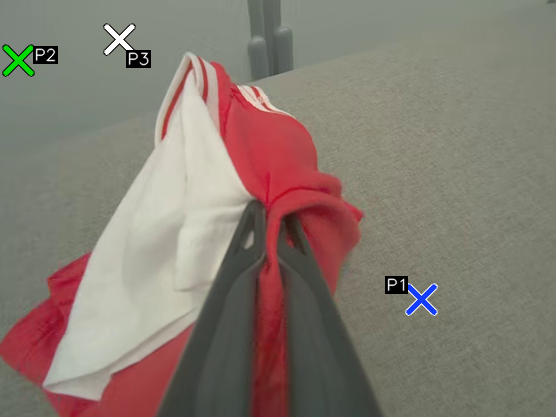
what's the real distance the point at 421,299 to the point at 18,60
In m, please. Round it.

0.58 m

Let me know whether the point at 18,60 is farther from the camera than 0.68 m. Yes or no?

no

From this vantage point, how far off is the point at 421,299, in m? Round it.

0.20 m

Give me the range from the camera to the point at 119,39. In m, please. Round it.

0.45 m

